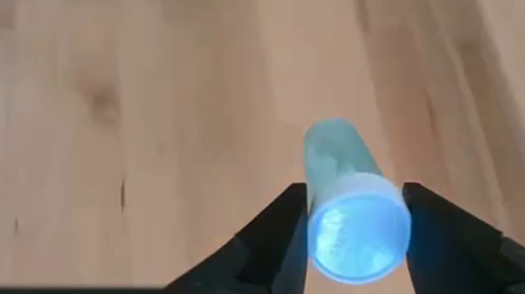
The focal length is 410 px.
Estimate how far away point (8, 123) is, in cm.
35.8
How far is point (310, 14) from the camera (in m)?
0.408
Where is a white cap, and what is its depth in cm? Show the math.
Pixel: (358, 223)
Edges: (359, 173), (359, 283)
Apparent size = 283 - 173 = 110 px
Physical size ~ 2.7 cm
Distance from the camera = focal length * physical size / apparent size = 410 * 2.7 / 110 = 10.1 cm
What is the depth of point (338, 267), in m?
0.098
